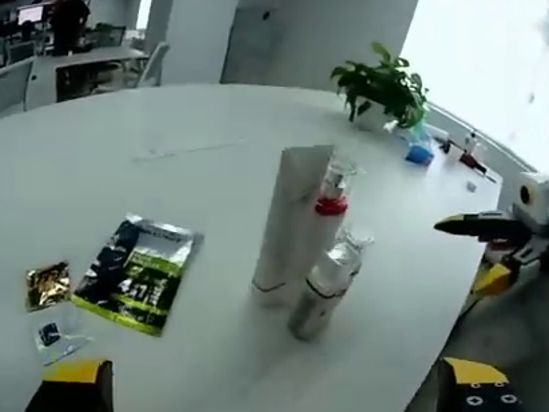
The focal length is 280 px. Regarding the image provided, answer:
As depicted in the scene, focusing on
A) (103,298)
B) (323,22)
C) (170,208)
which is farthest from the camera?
(323,22)

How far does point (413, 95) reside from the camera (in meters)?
0.90

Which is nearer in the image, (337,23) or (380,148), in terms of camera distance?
(380,148)

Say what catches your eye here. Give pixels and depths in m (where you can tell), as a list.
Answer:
- tall white tube (291, 222): 0.233 m
- white table (191, 398): 0.197 m
- small clear sachet (55, 338)
- green foil packet (140, 272): 0.293 m
- small clear-capped bottle (323, 286)
- red band (331, 207)

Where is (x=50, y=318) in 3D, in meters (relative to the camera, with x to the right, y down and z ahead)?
(-0.240, 0.110, 0.211)

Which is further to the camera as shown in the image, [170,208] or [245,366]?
[170,208]

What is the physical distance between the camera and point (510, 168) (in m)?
1.67

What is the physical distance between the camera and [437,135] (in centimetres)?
145.8

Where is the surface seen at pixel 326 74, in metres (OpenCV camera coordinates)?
(0.542, -1.414, 2.736)

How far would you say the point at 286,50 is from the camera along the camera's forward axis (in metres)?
2.98

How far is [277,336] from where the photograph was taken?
27.1cm

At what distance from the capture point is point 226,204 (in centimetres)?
43.9

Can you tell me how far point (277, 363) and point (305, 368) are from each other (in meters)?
0.03

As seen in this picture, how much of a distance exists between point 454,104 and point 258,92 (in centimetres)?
182.9

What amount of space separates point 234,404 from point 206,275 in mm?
155

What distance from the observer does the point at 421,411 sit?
21.6 centimetres

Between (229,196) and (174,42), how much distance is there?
2774mm

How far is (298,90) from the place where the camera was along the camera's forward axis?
1.43 m
